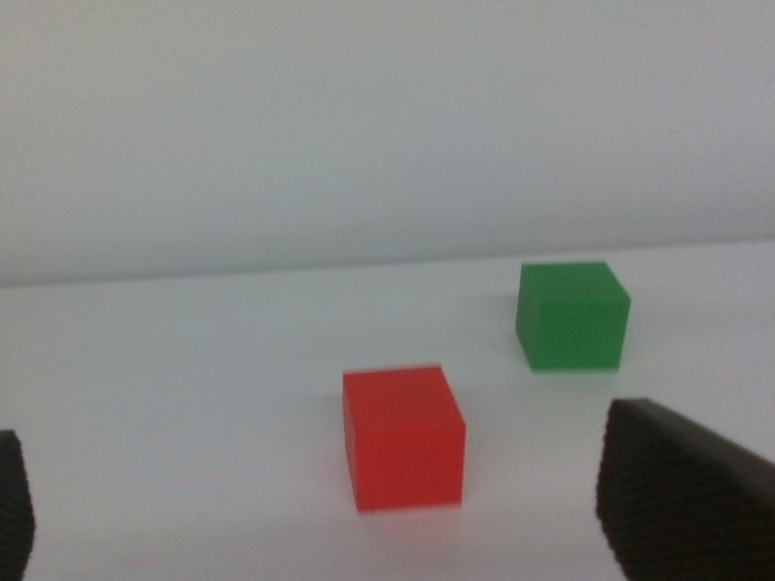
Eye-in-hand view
If you cropped rows off the bottom of the photo one at a time, which of the green cube @ (572, 315) or the red cube @ (402, 436) would disappear first?
Answer:
the red cube
If the arm adds an item to the left end of the row formed by the red cube @ (402, 436) and the green cube @ (572, 315), which one does it go next to, the red cube @ (402, 436) or the green cube @ (572, 315)?
Answer:
the red cube
If I exchange the positions of the green cube @ (572, 315) and the red cube @ (402, 436), which way does the red cube @ (402, 436) travel in this photo, right or left?
Answer:
right
Turn the image upside down: which of the green cube @ (572, 315) or the red cube @ (402, 436) would now appear higher?
Answer:
the red cube
